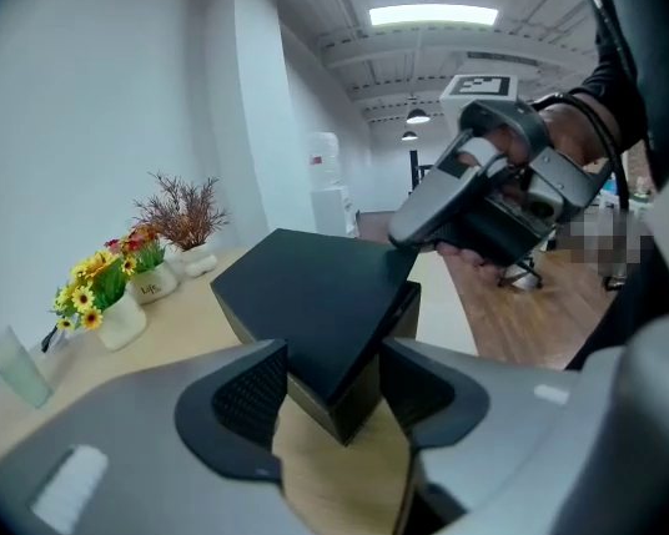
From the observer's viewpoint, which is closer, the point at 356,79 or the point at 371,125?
the point at 356,79

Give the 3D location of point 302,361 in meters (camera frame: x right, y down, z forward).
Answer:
(-0.020, 0.060, 0.113)

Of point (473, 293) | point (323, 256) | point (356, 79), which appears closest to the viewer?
point (323, 256)

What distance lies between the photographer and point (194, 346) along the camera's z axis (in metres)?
0.239

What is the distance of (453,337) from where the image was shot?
0.200 meters

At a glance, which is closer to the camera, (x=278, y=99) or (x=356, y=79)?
(x=278, y=99)

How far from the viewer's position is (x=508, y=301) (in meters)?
1.185

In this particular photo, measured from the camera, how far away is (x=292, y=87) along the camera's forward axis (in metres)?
1.552

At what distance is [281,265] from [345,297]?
59 millimetres

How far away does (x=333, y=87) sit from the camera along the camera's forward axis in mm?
2523

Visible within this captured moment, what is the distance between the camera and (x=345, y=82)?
286.3cm

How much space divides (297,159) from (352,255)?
131.3 cm

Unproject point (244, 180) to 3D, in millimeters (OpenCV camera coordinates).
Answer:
(-486, -461, 886)

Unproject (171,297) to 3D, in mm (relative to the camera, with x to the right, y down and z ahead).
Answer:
(-395, 80, 376)

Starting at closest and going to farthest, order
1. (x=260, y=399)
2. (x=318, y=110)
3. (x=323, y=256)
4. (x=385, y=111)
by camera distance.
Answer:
(x=260, y=399) < (x=323, y=256) < (x=318, y=110) < (x=385, y=111)

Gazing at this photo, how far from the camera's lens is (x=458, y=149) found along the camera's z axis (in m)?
0.109

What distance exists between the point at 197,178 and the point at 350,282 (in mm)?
1063

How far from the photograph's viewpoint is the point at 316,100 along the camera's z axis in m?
2.034

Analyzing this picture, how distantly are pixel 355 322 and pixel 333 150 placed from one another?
1.653m

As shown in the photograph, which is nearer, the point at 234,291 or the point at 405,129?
the point at 234,291

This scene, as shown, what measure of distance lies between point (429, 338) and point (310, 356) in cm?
16.1

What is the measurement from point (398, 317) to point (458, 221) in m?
0.096

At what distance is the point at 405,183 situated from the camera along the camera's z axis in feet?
16.172
